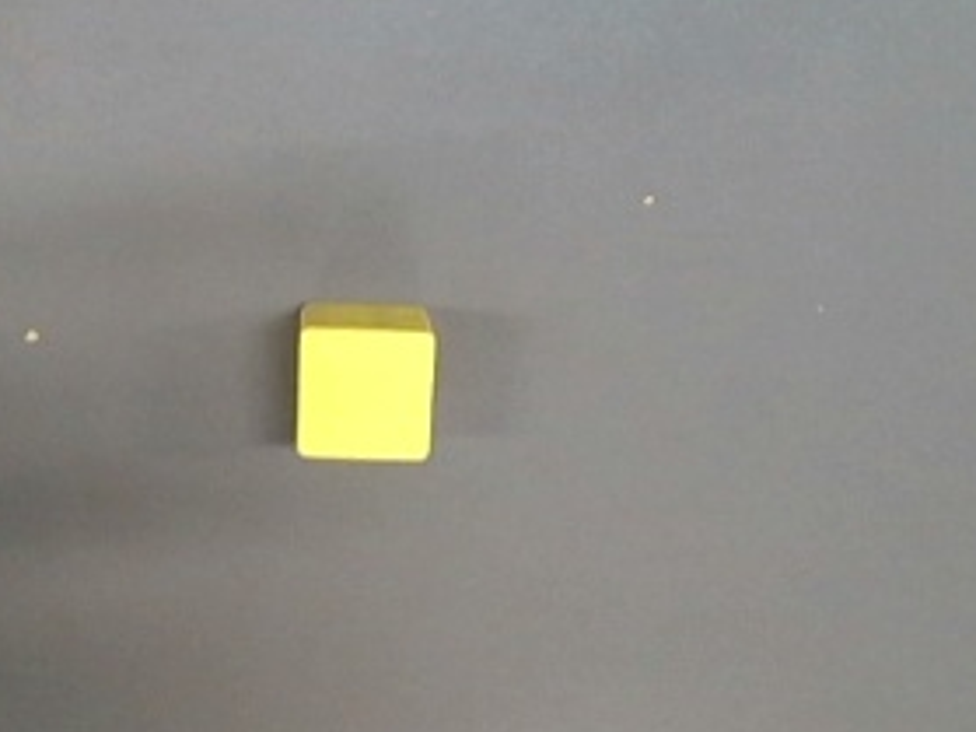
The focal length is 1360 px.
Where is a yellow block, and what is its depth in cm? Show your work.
Position in the image: (365, 383)
Opposite edges: (367, 302), (367, 460)
Apparent size = 460 - 302 = 158 px
Actual size ≈ 6.0 cm
Distance = focal length × actual size / apparent size = 1360 × 6.0 / 158 = 51.6 cm
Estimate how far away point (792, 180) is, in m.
0.511
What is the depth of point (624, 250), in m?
0.521
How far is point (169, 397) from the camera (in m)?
0.544
